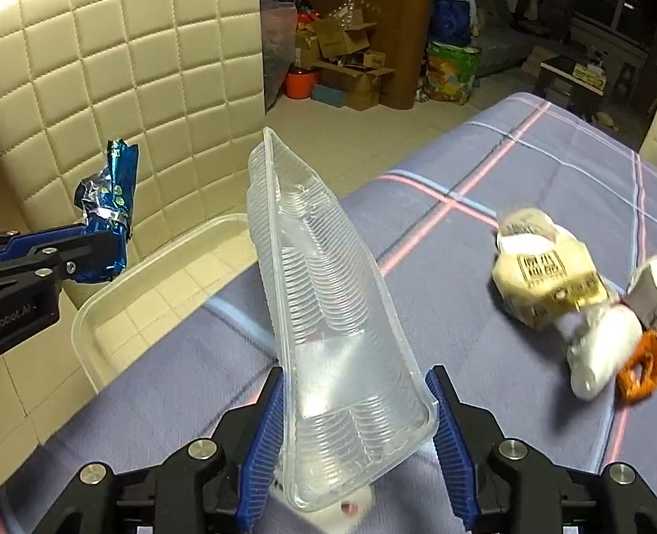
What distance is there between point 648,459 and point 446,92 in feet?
8.640

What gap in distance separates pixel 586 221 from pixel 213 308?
0.288m

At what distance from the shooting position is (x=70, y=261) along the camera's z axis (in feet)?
0.444

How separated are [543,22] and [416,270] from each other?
20.131 ft

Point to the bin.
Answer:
[138, 275]

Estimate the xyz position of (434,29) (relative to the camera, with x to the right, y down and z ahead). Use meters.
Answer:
(0.683, -1.642, 2.147)

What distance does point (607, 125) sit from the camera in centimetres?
264.7

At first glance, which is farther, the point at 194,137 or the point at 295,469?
the point at 194,137

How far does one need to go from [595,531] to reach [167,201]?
1.872 ft

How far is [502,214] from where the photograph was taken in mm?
251

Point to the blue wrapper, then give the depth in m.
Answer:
[110,189], 0.178 m

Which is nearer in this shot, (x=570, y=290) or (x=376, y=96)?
(x=570, y=290)

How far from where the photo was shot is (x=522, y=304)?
175mm

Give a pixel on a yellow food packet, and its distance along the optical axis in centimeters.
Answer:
(543, 275), 16.9 centimeters

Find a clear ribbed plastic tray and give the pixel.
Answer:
(328, 325)

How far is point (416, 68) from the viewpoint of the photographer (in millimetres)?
2052

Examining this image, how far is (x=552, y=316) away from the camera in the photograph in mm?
163

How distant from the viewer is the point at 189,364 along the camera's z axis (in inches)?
6.34

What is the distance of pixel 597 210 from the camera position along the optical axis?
274 millimetres

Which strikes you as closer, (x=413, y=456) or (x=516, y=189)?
(x=413, y=456)

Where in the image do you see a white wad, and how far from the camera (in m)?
(601, 349), 0.126 m

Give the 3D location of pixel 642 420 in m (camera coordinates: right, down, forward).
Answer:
(0.172, 0.083, 0.142)

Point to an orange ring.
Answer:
(641,368)
